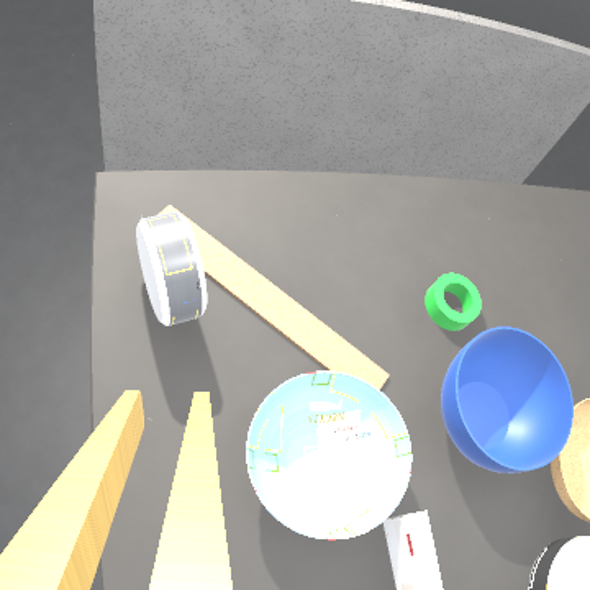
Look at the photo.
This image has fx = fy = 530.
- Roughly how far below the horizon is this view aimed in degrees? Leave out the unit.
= 60
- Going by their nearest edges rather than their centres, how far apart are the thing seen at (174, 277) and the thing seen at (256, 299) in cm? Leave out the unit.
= 1.2
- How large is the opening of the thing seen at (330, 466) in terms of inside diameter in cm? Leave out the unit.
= 12.2
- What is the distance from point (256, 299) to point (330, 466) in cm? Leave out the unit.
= 15.3
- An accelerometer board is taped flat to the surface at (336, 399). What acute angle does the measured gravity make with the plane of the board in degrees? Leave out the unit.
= 42
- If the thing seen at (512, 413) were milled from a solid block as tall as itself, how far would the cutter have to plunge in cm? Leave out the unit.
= 5.9
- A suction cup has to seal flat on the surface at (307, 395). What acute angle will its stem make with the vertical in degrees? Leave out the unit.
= 50
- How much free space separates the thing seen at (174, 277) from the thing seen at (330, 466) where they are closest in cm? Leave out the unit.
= 7.9
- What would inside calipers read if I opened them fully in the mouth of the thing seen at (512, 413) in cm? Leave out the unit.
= 11.9
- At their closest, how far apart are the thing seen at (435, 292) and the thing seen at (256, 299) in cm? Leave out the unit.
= 7.7
